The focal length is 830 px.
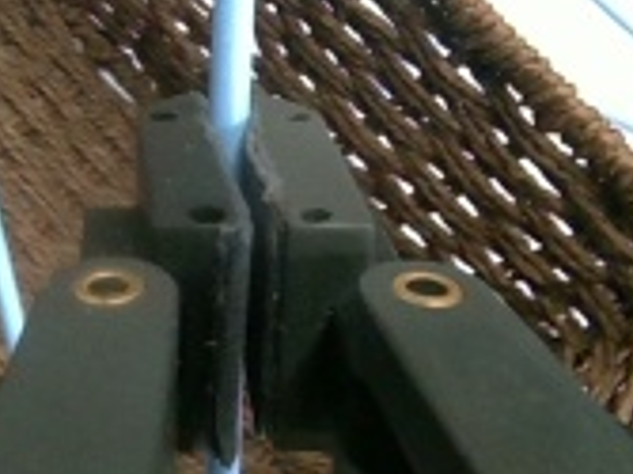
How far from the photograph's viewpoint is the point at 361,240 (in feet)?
0.29

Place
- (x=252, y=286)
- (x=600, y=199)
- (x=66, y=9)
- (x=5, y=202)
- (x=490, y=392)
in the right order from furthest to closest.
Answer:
(x=66, y=9) → (x=5, y=202) → (x=600, y=199) → (x=252, y=286) → (x=490, y=392)

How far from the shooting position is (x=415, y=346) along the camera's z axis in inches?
2.94

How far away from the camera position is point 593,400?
0.230ft

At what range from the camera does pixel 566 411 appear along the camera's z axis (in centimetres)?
6.9

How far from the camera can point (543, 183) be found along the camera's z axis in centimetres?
22.1

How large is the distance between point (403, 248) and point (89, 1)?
13.1 cm

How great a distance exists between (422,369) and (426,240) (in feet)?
0.59

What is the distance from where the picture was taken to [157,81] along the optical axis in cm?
27.3

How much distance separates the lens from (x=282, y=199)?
0.09 m

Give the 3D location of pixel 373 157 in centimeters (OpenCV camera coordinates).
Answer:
(1.5, -2.3, 24.1)

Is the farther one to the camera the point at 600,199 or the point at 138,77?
the point at 138,77

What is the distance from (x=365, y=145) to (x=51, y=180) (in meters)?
0.10

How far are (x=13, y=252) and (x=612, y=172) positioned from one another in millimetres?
162

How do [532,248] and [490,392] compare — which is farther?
[532,248]

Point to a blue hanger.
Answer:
(233, 13)

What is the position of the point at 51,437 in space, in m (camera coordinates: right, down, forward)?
(-0.020, 0.015, 0.059)

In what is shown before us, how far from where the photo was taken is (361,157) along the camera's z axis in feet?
0.80
